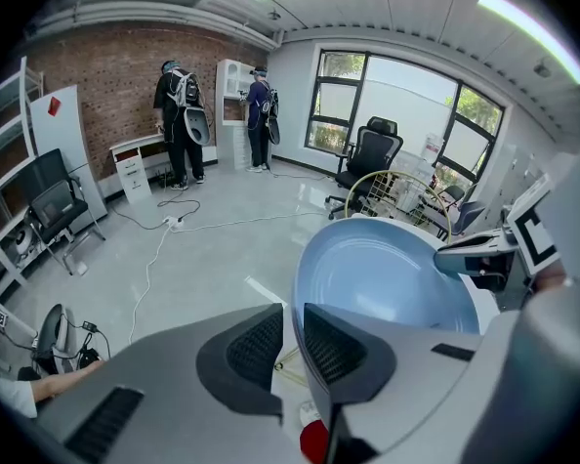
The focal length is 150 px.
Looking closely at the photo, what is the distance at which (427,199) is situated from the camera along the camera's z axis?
1.595 metres

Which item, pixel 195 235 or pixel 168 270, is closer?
pixel 168 270

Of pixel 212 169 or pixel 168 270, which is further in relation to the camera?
pixel 212 169

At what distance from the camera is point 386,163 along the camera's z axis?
134.3 centimetres

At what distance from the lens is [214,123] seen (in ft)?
7.062

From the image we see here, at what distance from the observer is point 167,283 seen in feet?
2.453

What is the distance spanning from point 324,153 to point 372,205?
5.337 feet

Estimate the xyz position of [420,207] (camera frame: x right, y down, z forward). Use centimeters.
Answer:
(192.4, -36.0, 174.5)

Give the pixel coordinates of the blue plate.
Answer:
[387,273]

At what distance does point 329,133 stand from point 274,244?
2.786 metres

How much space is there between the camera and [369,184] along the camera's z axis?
1.347m

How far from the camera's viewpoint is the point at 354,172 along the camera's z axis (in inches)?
61.26

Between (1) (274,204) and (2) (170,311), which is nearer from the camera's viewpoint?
(2) (170,311)

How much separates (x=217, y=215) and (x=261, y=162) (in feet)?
4.890

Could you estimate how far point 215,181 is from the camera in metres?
1.953

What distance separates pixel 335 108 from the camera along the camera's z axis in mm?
2326

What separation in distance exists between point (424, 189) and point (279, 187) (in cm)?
216.1

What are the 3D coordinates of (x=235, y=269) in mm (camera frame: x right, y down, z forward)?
(-358, 246, 930)
